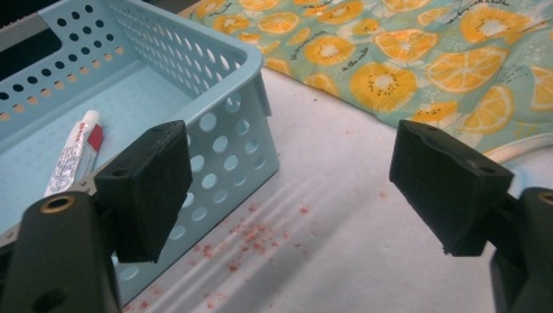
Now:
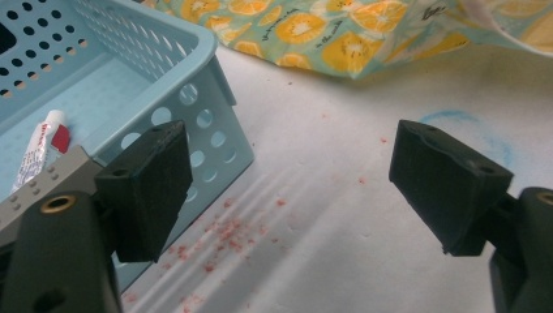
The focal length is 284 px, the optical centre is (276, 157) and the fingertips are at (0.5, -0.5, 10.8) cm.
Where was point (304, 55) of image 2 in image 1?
[331, 77]
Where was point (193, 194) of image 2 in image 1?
[223, 196]
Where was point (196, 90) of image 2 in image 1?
[239, 100]
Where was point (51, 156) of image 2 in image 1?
[86, 153]
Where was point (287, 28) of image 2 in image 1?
[315, 49]
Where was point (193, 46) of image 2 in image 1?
[240, 61]
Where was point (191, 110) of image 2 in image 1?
[232, 118]
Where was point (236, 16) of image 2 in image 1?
[265, 34]
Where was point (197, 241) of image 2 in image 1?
[222, 242]
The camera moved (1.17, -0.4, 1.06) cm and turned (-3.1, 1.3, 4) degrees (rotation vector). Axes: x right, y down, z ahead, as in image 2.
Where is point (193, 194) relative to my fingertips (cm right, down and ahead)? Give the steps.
In image 1: (223, 196)
Lens distortion: small
Corrected for the turn = (223, 196) rotated by (3.1, -1.3, -4) degrees = (219, 184)
Parallax in x = 219 − 193 = 26 px
Pixels from centre = 219 − 276 = -57 px
Depth = (focal length × move right − pixels from centre × move ahead) ÷ parallax = (284 × 1.17 − (-57) × 1.06) ÷ 26 = (332.28 − (-60.42)) ÷ 26 = 392.7 ÷ 26 = 15.1 cm
Right of the camera = (x − centre x) × depth ÷ focal length = (193 − 276) × 15.1 ÷ 284 = -4.4 cm
Down from the camera = (y − centre y) × depth ÷ focal length = (194 − 157) × 15.1 ÷ 284 = 2.0 cm
Offset = (right, down, depth) − fingertips = (-4.4, 2.0, 15.1) − (0.5, -0.5, 10.8) = (-4.9, 2.5, 4.3) cm
Between the fingers? no
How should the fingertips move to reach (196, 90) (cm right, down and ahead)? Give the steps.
In image 1: (239, 100)
Lens distortion: small
Corrected for the turn = (239, 100) rotated by (3.1, -1.3, -4) degrees = (227, 87)
Parallax in x = 227 − 196 = 31 px
Pixels from centre = 227 − 276 = -49 px
Depth = (focal length × move right − pixels from centre × move ahead) ÷ parallax = (284 × 1.17 − (-49) × 1.06) ÷ 31 = (332.28 − (-51.94)) ÷ 31 = 384.22 ÷ 31 = 12.4 cm
Right of the camera = (x − centre x) × depth ÷ focal length = (196 − 276) × 12.4 ÷ 284 = -3.5 cm
Down from the camera = (y − centre y) × depth ÷ focal length = (90 − 157) × 12.4 ÷ 284 = -2.9 cm
Offset = (right, down, depth) − fingertips = (-3.5, -2.9, 12.4) − (0.5, -0.5, 10.8) = (-4.0, -2.4, 1.6) cm
Between the fingers? no
